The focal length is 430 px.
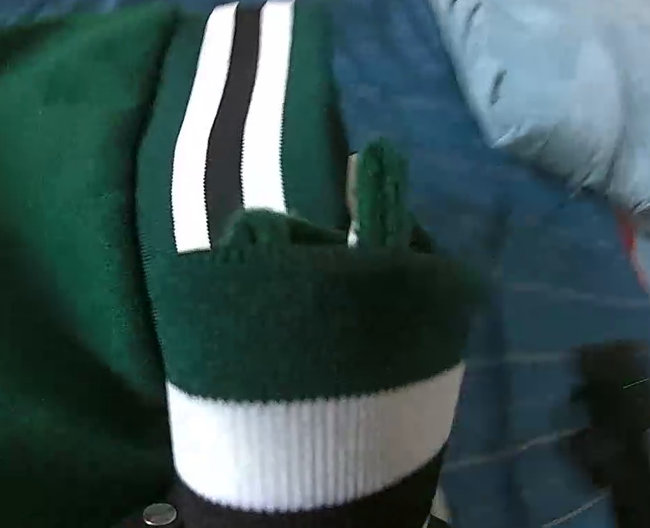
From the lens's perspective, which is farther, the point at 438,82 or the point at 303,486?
the point at 438,82

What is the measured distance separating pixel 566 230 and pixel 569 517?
303 mm

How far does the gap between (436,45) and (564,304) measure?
0.309 m

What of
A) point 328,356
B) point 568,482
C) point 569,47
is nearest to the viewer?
point 328,356

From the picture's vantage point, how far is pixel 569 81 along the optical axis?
0.376m

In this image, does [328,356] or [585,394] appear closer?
[328,356]

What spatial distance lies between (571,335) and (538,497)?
0.539 feet

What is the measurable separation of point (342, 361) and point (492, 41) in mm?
469

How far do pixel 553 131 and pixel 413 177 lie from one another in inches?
7.29

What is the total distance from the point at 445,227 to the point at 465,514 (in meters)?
0.211

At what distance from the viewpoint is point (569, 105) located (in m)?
0.379

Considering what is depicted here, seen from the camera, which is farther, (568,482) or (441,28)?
(441,28)

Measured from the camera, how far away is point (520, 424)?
28.4cm

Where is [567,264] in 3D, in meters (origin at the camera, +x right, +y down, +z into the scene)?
(0.260, -0.007, 0.407)

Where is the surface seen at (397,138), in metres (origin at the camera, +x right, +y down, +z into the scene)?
(0.062, -0.106, 0.347)

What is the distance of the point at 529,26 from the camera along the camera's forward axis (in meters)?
0.382

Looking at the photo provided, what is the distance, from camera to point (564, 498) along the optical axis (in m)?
0.277

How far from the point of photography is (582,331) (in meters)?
0.374

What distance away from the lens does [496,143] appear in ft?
1.281

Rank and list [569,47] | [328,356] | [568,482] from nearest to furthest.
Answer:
[328,356], [568,482], [569,47]

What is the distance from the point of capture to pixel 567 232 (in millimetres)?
434

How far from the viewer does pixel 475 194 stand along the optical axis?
14.62 inches

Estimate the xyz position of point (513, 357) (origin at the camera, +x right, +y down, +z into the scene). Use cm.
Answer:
(14.9, 6.8, 30.9)
